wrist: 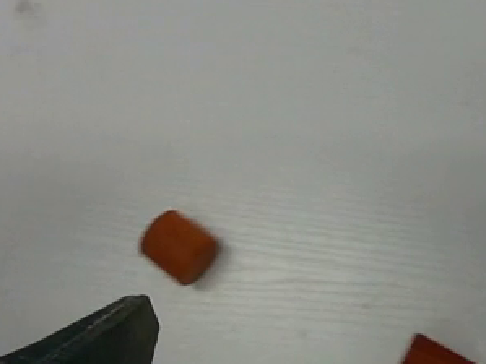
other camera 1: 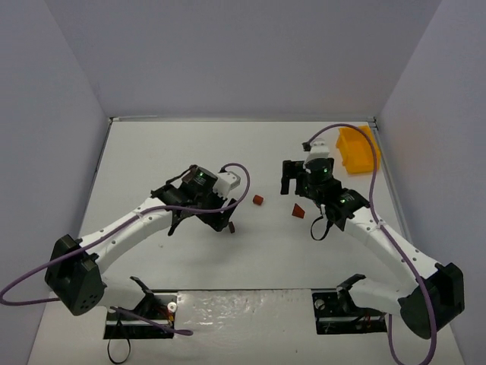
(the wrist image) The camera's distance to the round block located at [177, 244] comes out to 32.5 centimeters.
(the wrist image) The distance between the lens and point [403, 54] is 34.7 centimeters.
